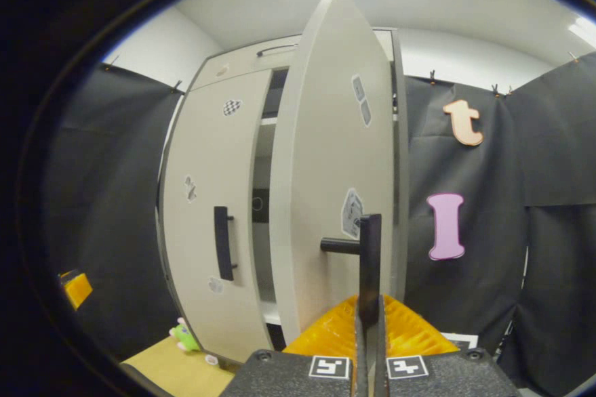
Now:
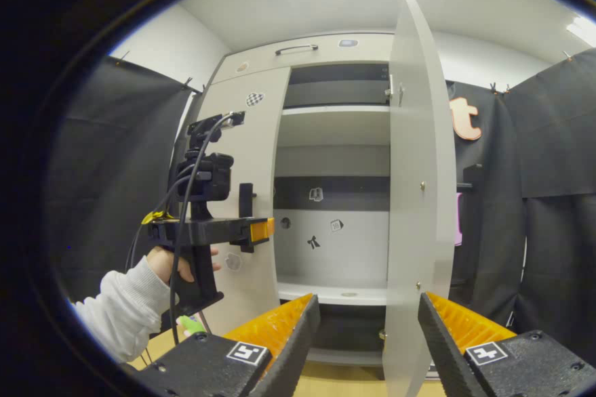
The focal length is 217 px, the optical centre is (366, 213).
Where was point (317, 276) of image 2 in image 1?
hidden
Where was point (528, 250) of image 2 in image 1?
[529, 260]
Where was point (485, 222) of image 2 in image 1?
[485, 232]
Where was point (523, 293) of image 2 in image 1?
[523, 303]
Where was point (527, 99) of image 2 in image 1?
[530, 102]
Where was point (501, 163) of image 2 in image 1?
[502, 170]
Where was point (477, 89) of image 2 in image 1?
[478, 91]
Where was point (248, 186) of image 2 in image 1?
[222, 208]
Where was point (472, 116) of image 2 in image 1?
[473, 119]
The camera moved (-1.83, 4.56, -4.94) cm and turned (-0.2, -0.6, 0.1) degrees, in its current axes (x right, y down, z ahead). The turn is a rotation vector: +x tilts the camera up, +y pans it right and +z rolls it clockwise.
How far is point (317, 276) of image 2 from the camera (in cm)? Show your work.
In image 1: hidden, so can't triangulate
Estimated depth ≈ 68.6 cm
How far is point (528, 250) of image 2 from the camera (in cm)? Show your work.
In image 1: (529, 260)
Lens distortion: too large to triangulate
Estimated depth ≈ 86.0 cm
